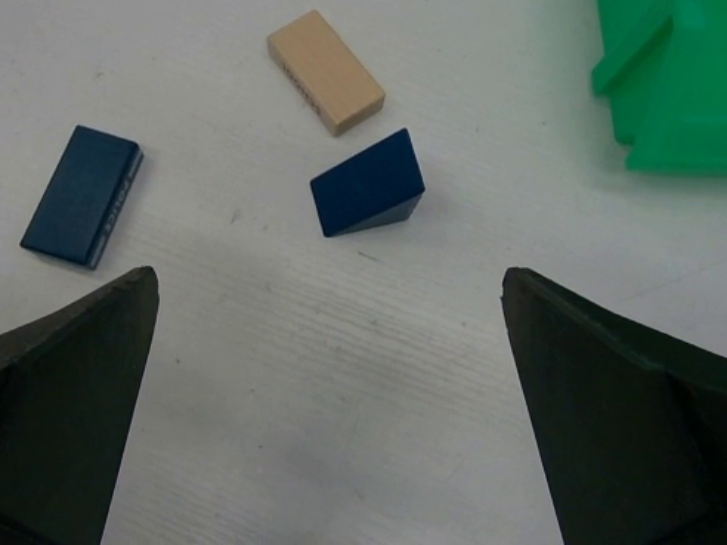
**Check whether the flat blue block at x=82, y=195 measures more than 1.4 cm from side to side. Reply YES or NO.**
YES.

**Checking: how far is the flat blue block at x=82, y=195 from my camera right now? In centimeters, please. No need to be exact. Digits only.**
25

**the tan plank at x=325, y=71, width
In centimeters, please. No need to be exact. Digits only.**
3

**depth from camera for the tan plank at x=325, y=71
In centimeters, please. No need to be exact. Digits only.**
27

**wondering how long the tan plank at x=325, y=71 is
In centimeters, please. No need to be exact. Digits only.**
6

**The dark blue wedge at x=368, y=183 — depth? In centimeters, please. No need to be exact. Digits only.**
25

